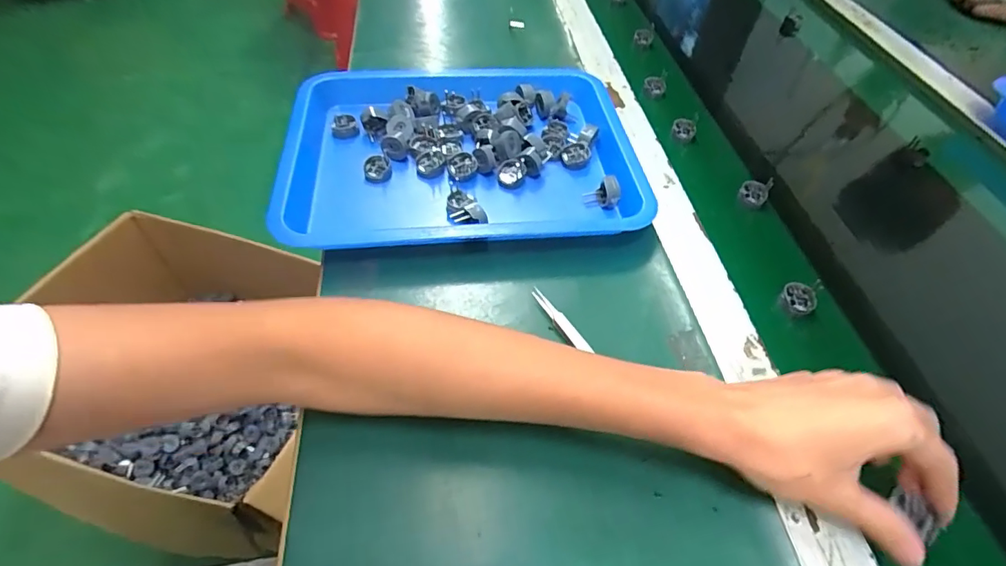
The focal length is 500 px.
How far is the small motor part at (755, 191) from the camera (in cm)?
50.4
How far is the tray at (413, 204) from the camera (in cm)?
49.6
